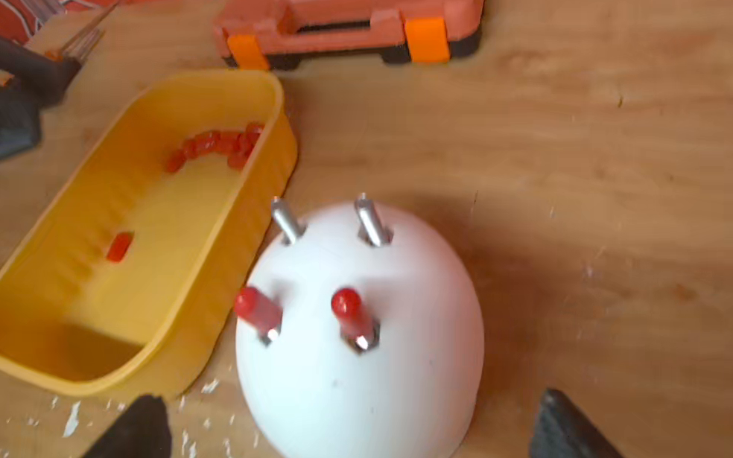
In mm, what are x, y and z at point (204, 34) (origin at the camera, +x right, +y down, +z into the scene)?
(-205, -229, 595)

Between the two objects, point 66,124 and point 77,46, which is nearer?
point 66,124

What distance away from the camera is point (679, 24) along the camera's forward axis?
15.12 inches

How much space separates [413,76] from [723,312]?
0.904 ft

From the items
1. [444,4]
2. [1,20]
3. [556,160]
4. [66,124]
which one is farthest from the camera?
[1,20]

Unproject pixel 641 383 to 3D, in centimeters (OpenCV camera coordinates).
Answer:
(13.8, 7.0, 27.4)

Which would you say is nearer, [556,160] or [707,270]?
[707,270]

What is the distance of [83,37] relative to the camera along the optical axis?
27.10 inches

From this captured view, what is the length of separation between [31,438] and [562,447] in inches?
15.17

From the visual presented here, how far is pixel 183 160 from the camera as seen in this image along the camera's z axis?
468 millimetres

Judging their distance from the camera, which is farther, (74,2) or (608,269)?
(74,2)

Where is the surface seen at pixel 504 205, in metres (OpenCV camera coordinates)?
(0.094, -0.018, 0.347)

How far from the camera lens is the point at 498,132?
0.381 metres

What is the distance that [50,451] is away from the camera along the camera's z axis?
0.351 m

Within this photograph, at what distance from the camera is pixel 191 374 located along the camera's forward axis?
33.2cm

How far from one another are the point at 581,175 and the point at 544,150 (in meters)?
0.031

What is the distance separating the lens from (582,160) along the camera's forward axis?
347 millimetres

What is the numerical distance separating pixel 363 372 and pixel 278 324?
0.039 m

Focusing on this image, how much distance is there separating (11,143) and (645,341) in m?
0.304

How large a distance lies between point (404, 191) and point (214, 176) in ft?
0.591

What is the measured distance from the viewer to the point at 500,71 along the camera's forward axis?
16.27 inches

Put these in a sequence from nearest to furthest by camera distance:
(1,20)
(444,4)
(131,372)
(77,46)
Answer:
1. (131,372)
2. (444,4)
3. (77,46)
4. (1,20)

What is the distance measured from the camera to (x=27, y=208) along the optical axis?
505 millimetres
